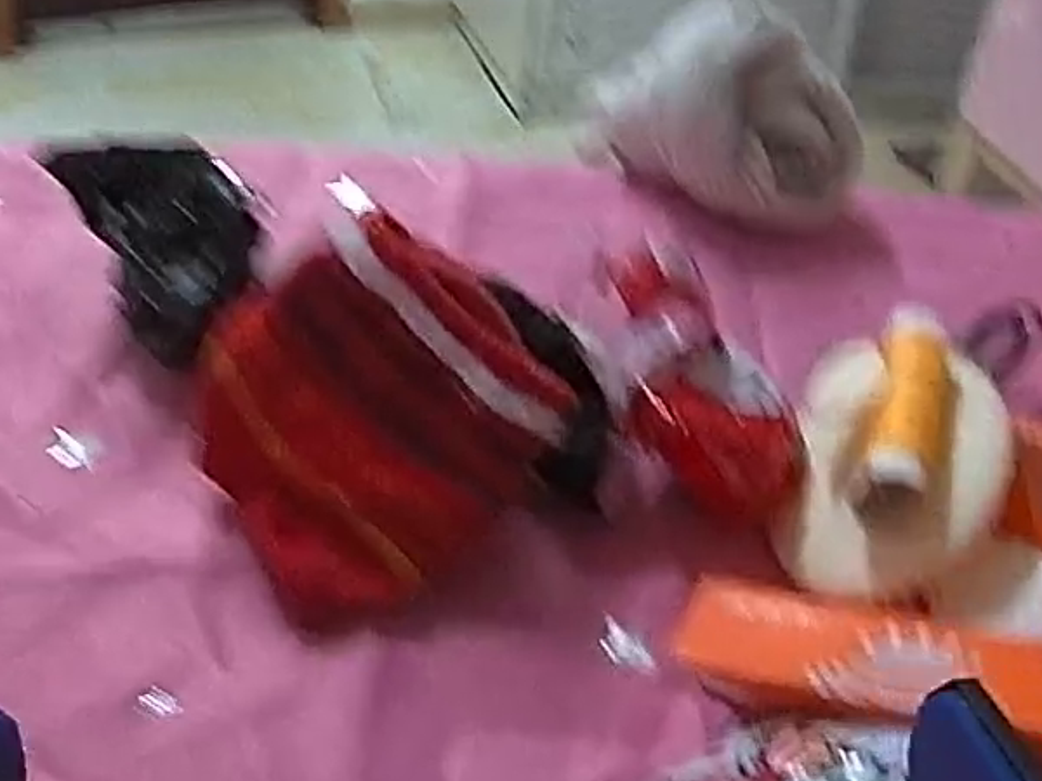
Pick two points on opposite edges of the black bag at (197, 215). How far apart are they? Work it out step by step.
Actual span ≈ 4.0 cm
Edge pixels: (116, 259), (248, 189)
Span in the image = √((248 - 116)² + (259 - 189)²) = 149 px
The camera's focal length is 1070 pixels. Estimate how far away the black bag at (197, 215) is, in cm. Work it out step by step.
Distance = focal length · actual span / span in the image = 1070 · 4.0 / 149 = 28.7 cm
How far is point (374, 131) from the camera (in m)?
2.10
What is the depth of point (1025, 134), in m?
1.57
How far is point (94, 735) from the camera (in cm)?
19.3
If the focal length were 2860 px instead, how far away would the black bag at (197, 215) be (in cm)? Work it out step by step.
Distance = focal length · actual span / span in the image = 2860 · 4.0 / 149 = 76.8 cm
